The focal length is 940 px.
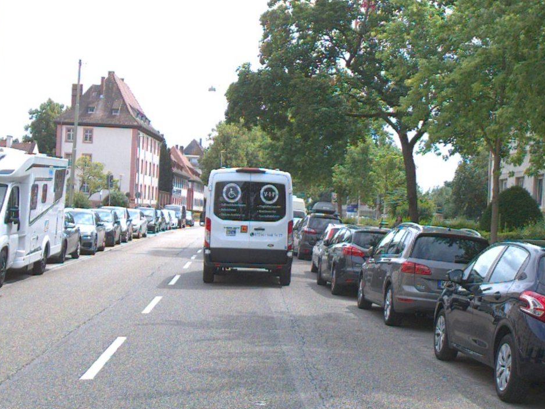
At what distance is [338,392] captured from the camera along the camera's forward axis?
8.33 meters

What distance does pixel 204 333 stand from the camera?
12205mm

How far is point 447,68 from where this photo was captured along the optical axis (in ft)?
89.0

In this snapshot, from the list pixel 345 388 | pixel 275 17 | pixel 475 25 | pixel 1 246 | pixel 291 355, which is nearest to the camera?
pixel 345 388

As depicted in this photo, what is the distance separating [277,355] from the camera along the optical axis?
10388 mm

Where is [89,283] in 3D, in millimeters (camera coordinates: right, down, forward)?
(-4037, 1644, 20602)

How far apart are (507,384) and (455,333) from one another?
6.75 ft

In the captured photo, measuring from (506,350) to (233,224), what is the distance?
11596mm

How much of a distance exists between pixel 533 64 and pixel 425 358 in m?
6.01

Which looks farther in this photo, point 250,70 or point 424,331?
point 250,70

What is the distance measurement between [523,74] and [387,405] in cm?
887

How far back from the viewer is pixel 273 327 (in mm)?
12896

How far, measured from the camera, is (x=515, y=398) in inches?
336

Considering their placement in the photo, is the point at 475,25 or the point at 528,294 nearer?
the point at 528,294

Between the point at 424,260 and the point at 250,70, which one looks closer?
the point at 424,260

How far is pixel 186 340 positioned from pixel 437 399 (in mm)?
4030

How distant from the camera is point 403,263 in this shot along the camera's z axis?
1444cm

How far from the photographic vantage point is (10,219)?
19.1 metres

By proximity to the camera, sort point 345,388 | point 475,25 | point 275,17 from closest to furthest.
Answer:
1. point 345,388
2. point 475,25
3. point 275,17

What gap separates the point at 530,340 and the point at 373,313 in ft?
25.9

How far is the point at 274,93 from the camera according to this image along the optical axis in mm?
39903

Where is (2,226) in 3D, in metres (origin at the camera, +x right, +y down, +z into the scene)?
(-5.42, 0.42, 18.74)

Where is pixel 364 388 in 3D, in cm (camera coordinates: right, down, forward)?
(84, 160, 857)
